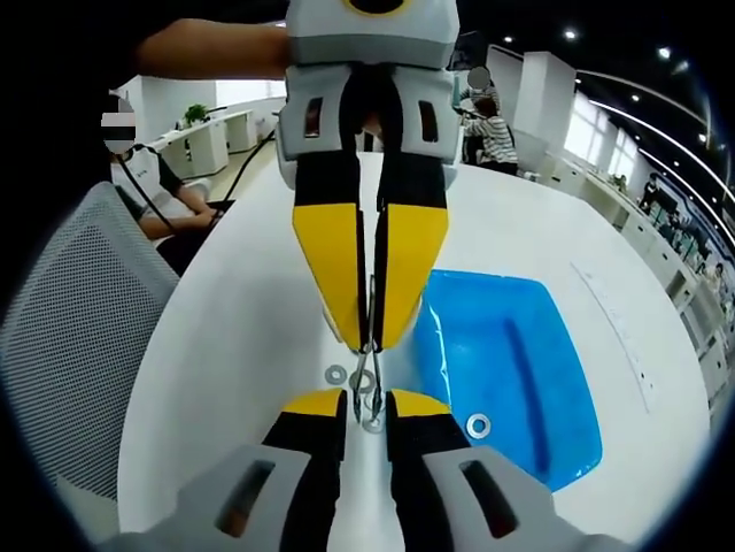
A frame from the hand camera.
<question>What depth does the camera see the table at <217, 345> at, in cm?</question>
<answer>about 17.3 centimetres</answer>
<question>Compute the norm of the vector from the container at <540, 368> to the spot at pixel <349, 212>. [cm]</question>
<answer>about 20.0 centimetres</answer>
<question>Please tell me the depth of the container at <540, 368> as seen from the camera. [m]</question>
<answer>about 0.160 metres</answer>
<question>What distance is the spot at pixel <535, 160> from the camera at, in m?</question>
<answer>about 1.626 metres</answer>
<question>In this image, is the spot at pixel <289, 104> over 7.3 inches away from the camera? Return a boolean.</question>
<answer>false</answer>
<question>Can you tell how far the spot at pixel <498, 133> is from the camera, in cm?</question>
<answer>about 155.1 centimetres</answer>
